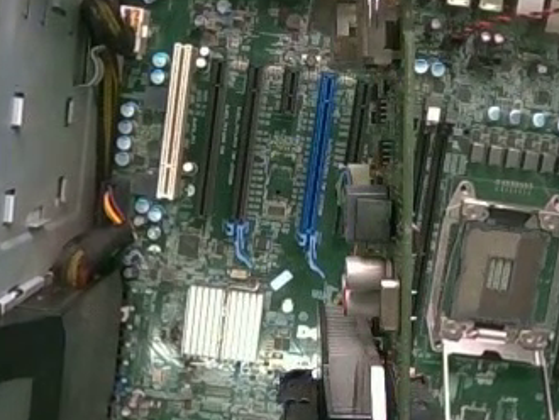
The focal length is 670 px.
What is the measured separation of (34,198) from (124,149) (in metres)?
0.090

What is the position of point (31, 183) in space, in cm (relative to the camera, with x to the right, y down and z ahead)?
(-10.6, -1.1, 29.0)

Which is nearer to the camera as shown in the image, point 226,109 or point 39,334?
point 39,334

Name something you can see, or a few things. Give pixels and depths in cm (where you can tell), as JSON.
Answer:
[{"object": "motherboard", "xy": [265, 210], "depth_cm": 38.7}, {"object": "CPU socket", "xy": [497, 273], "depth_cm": 38.8}, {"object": "gpu", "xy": [368, 297]}]

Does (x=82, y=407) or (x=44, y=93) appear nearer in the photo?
(x=44, y=93)

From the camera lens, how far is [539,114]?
0.372 metres

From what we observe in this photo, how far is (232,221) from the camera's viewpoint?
38.6cm

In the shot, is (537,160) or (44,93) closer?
(44,93)

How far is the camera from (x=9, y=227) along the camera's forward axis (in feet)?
0.897

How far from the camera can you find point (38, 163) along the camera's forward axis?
296mm

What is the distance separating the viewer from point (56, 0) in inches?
11.40

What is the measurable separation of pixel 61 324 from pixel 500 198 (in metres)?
0.248

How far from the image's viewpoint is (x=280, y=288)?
0.392 metres

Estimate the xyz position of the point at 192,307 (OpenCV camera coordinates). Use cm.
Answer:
(-5.0, 5.7, 39.2)

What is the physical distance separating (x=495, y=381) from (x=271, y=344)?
0.451 feet

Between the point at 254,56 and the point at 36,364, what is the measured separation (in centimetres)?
19.9

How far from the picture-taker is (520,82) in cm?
37.5

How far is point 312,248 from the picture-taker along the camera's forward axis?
38.3 cm
